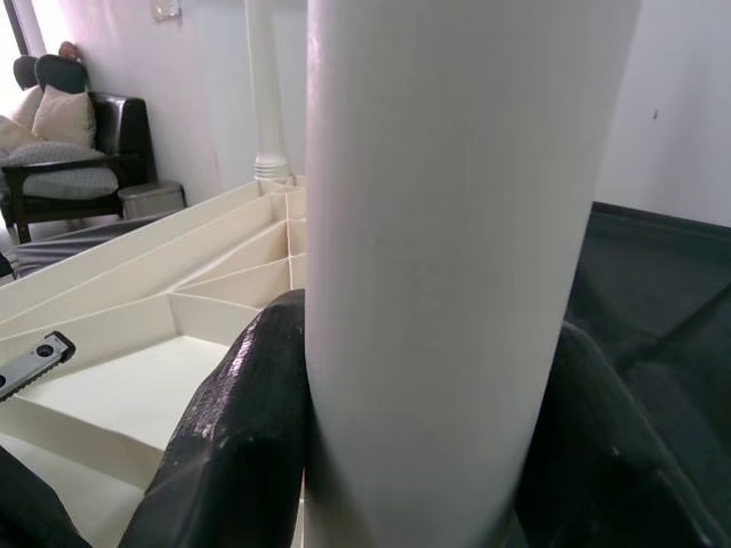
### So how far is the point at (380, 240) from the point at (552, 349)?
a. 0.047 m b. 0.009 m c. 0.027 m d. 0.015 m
c.

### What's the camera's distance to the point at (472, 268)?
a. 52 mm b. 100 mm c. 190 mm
a.

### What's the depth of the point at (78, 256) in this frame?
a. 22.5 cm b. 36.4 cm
b.

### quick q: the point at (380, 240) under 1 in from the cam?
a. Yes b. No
b.

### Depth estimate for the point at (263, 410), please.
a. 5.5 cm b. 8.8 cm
a.

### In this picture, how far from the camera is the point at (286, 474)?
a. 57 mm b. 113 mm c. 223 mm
a.

